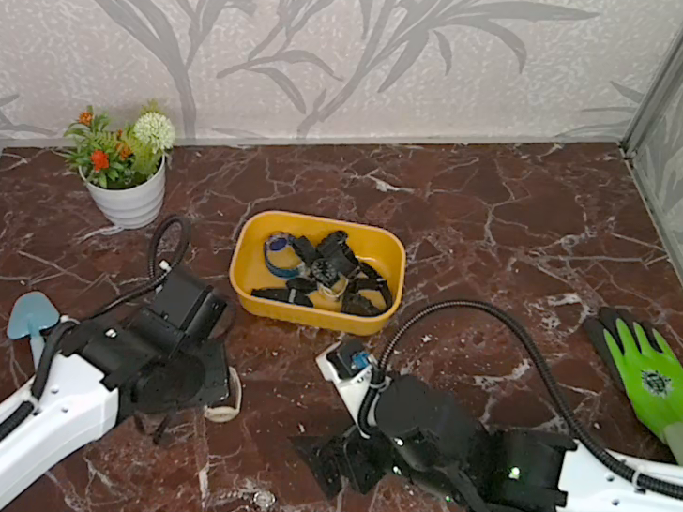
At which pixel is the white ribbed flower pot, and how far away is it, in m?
(137, 204), 1.064 m
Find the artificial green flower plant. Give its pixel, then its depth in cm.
(111, 157), 100.4 cm
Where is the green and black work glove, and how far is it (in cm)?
(655, 381), 92.3 cm
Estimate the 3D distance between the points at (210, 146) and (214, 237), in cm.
20.5
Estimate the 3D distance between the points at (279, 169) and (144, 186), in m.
0.268
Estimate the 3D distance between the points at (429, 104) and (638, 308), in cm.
46.8
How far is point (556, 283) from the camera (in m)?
1.053
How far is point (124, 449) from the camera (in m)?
0.887
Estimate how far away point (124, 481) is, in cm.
86.1
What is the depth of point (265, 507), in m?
0.829
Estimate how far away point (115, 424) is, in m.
0.564
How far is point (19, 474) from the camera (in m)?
0.488
